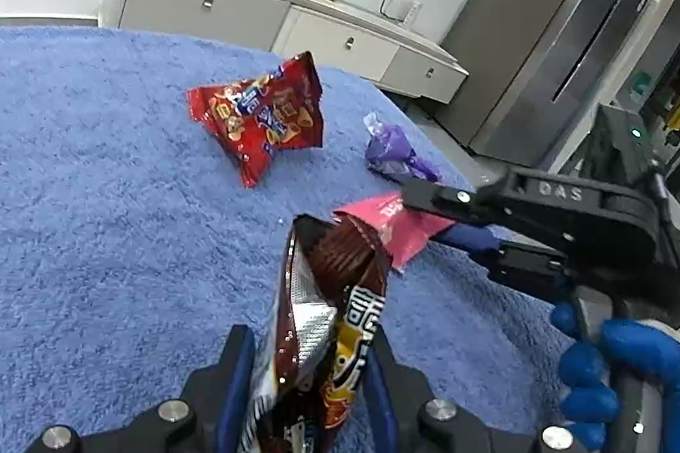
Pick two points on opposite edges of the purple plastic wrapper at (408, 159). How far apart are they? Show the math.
Actual size ≈ 6.1 cm
Endpoints: (369, 140), (440, 175)
Size in the image = √((440 - 369)² + (175 - 140)²) = 79 px
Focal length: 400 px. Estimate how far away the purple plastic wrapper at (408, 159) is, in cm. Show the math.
Depth = focal length · actual size / size in the image = 400 · 6.1 / 79 = 30.9 cm
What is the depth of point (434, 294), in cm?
23.3
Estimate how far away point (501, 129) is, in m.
1.979
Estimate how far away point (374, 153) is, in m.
0.297
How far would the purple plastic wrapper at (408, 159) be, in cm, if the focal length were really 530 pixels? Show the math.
Depth = focal length · actual size / size in the image = 530 · 6.1 / 79 = 40.9 cm
